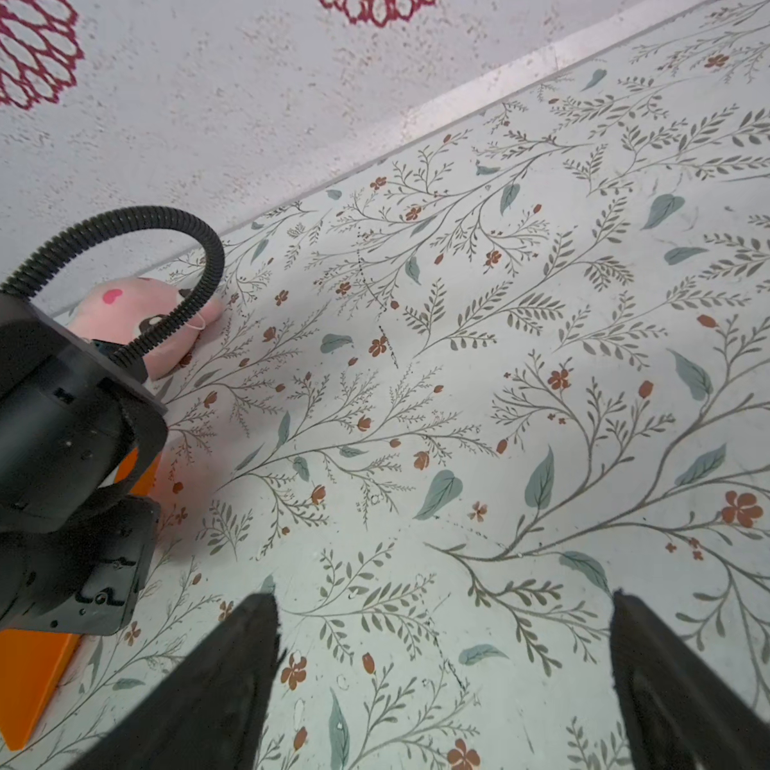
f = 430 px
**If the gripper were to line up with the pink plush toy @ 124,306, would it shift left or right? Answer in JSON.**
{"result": "left"}

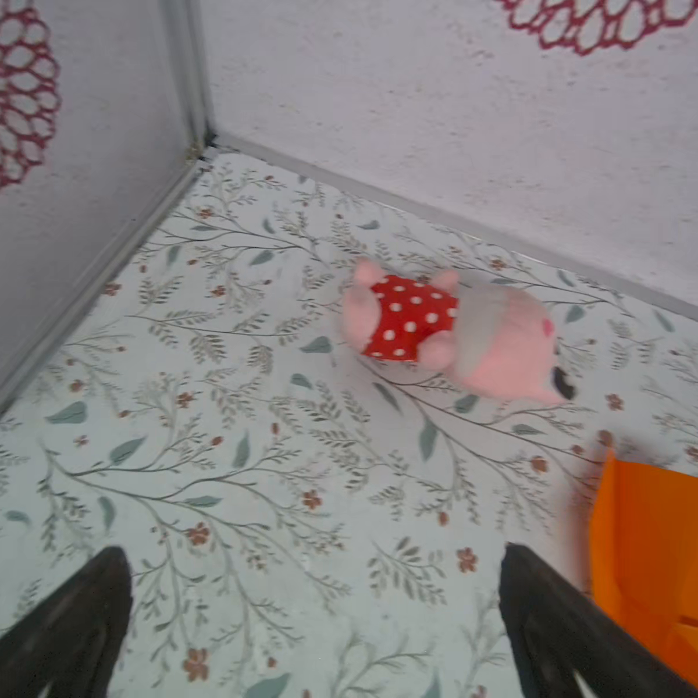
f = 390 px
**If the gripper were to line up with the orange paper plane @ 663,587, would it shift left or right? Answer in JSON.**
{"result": "right"}

